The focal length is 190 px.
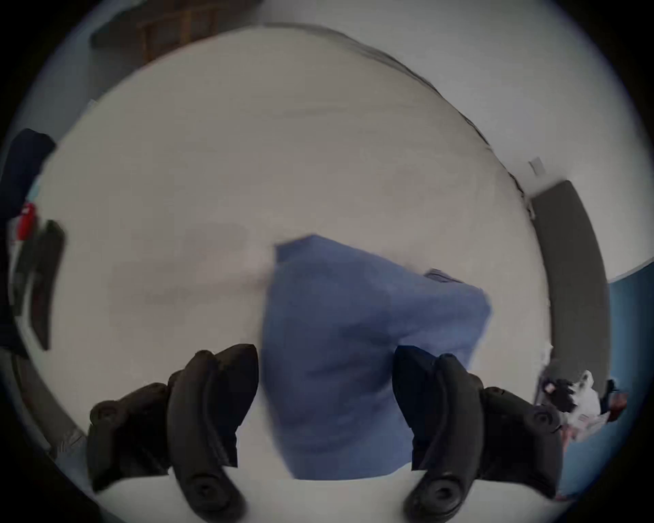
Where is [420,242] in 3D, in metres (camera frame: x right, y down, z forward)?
(0.125, -0.026, 0.240)

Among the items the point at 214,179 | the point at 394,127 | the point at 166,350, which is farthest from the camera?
the point at 394,127

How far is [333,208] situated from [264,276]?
103mm

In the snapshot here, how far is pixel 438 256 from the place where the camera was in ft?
0.808

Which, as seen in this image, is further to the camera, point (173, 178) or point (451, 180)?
point (451, 180)

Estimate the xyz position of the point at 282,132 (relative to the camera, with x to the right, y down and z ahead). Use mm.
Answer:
(-59, -172, 215)

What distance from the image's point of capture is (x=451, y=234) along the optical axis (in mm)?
274

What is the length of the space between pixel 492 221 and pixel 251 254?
0.546 meters

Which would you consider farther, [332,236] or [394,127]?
[394,127]

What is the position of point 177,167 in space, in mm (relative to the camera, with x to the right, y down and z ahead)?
(-167, -106, 157)

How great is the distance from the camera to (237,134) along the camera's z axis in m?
0.192

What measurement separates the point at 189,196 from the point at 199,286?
0.092m

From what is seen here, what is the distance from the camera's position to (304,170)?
0.208 metres

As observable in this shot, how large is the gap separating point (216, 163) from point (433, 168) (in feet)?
1.225

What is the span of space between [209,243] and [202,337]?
0.082 m

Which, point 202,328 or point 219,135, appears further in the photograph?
point 219,135

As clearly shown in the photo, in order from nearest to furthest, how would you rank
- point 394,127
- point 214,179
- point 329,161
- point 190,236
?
1. point 190,236
2. point 214,179
3. point 329,161
4. point 394,127

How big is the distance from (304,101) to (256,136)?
13.2 centimetres

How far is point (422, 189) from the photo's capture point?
0.279m

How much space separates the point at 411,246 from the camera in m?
0.232

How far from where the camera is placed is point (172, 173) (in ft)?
0.503

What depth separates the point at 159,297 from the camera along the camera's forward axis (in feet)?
0.414

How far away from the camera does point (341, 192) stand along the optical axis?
0.216 metres
